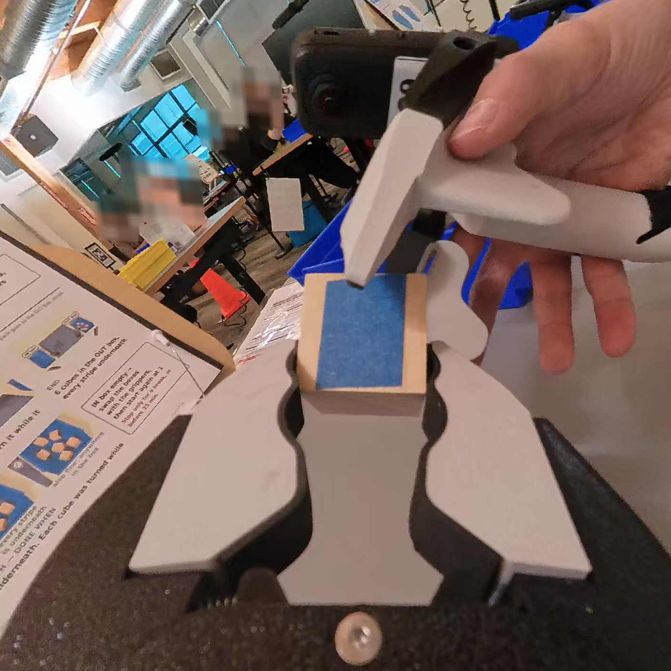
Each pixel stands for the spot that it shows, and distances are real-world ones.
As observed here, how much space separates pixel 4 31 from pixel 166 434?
18.871ft

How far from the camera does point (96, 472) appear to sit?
0.32 meters

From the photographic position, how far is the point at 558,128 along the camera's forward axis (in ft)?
0.50

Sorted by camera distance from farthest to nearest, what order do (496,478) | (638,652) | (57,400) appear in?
(57,400), (496,478), (638,652)

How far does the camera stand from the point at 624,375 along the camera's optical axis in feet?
0.81

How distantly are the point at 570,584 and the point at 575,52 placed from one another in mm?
158

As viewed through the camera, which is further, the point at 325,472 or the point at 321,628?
the point at 325,472

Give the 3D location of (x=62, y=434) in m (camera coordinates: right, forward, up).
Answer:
(-0.222, 0.322, -0.084)

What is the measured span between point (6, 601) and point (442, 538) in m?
0.34

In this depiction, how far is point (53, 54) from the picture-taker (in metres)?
4.73

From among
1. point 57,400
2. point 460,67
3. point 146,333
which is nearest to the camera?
point 460,67

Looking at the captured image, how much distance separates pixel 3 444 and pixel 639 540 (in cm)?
39.7

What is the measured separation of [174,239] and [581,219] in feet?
7.48

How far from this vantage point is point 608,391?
0.811 ft

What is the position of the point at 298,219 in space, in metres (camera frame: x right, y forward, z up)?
(-0.310, 3.588, 1.004)

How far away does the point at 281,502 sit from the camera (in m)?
0.07

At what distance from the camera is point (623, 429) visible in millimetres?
222

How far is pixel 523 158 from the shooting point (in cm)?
16.4

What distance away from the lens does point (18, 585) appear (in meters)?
0.27

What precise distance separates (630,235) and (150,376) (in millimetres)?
374

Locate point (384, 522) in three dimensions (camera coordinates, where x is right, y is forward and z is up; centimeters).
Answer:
(3.7, 27.3, -14.3)

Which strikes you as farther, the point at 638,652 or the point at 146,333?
the point at 146,333

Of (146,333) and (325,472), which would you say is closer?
(325,472)
